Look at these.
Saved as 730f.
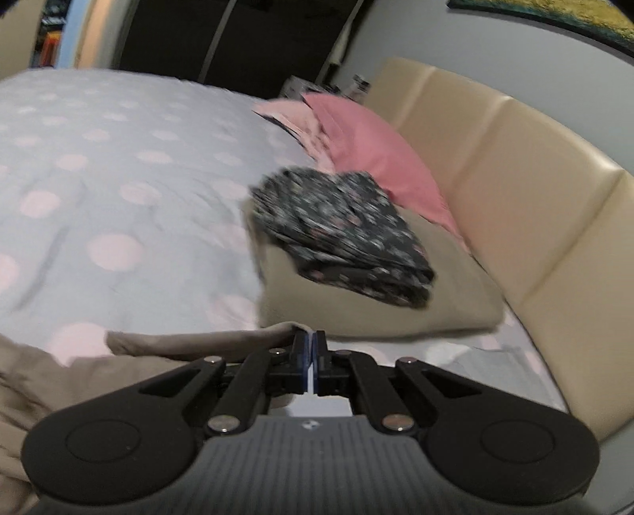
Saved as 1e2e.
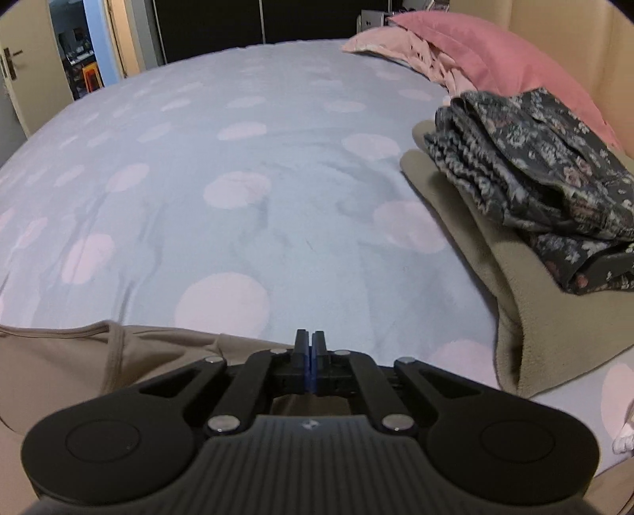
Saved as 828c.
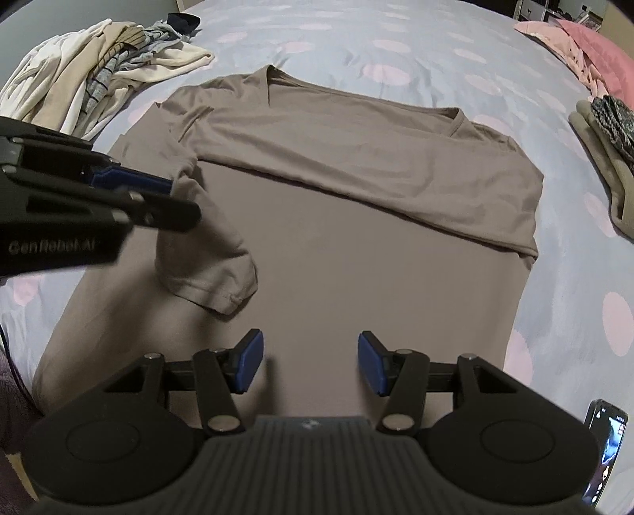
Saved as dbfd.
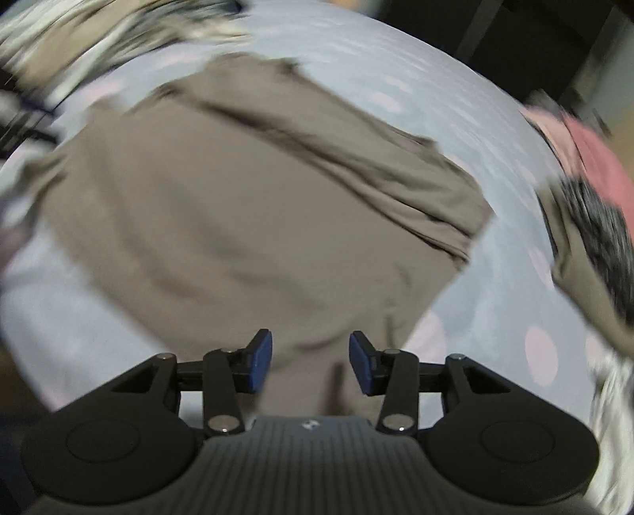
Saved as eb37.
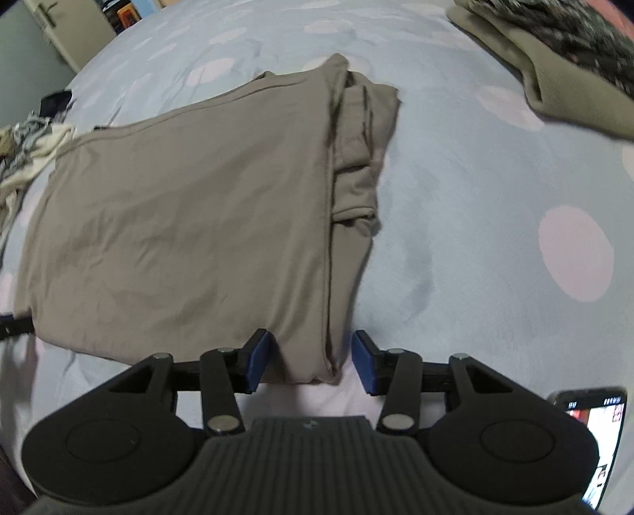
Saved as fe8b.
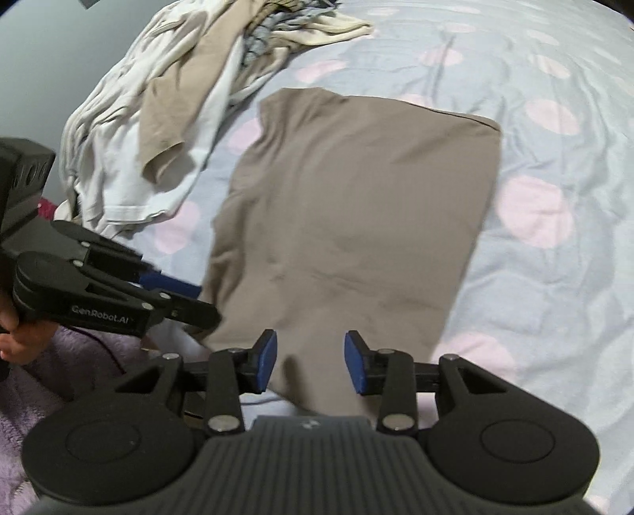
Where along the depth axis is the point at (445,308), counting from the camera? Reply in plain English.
The distance from the camera to the point at (445,308) comes out to 164 mm.
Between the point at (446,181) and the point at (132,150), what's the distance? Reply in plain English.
The 3D distance between the point at (446,181) and the point at (132,150) comes to 357 mm.
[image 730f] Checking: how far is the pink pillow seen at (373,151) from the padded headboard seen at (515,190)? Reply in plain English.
distance from the pink pillow seen at (373,151) to the padded headboard seen at (515,190) is roughly 452 mm
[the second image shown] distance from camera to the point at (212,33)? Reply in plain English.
In camera coordinates, the point at (212,33) has a depth of 1545 mm.
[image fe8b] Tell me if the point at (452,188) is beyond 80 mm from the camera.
yes
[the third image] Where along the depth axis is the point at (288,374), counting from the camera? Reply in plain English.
The distance from the camera to the point at (288,374) is 190 mm.
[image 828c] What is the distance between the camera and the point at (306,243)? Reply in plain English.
The point at (306,243) has a depth from the camera of 231 mm.
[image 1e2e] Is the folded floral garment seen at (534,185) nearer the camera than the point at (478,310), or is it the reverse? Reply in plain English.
Between the folded floral garment seen at (534,185) and the point at (478,310), the one closer to the camera is the folded floral garment seen at (534,185).
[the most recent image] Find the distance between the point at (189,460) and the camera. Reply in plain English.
The scene depth at the point at (189,460) is 43 mm.
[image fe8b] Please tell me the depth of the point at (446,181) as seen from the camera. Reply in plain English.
From the lens, the point at (446,181) is about 194 mm away.
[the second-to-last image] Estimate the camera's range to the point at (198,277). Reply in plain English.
Measured from the camera, the point at (198,277) is 185 mm away.
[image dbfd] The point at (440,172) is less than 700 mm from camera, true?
yes
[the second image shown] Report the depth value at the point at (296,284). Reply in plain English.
The camera sees the point at (296,284) at a depth of 224 mm.
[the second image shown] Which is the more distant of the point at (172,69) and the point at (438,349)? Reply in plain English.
Given the point at (172,69) and the point at (438,349), the farther one from the lens is the point at (172,69).
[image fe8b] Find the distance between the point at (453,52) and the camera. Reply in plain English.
The distance between the lens and the point at (453,52) is 301 mm.
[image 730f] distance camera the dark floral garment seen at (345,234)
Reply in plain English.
From where the picture was taken, the dark floral garment seen at (345,234) is about 382 mm away.
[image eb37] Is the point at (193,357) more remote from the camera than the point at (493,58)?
no
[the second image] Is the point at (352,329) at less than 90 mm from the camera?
no
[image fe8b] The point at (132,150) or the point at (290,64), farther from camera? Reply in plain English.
Given the point at (132,150) and the point at (290,64), the farther one from the lens is the point at (290,64).
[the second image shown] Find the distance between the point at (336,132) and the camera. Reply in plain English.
In camera coordinates, the point at (336,132) has a depth of 383 mm.
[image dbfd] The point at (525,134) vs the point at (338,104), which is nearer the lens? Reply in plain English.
Between the point at (525,134) and the point at (338,104), the one closer to the camera is the point at (338,104).
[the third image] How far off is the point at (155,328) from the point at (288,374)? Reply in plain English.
Measured point to point, the point at (288,374) and the point at (155,328) are 111 mm apart.
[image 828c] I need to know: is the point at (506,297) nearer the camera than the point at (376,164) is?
yes
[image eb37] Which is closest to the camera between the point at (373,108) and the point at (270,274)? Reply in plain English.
Of the point at (270,274) and the point at (373,108), the one nearer the lens is the point at (270,274).
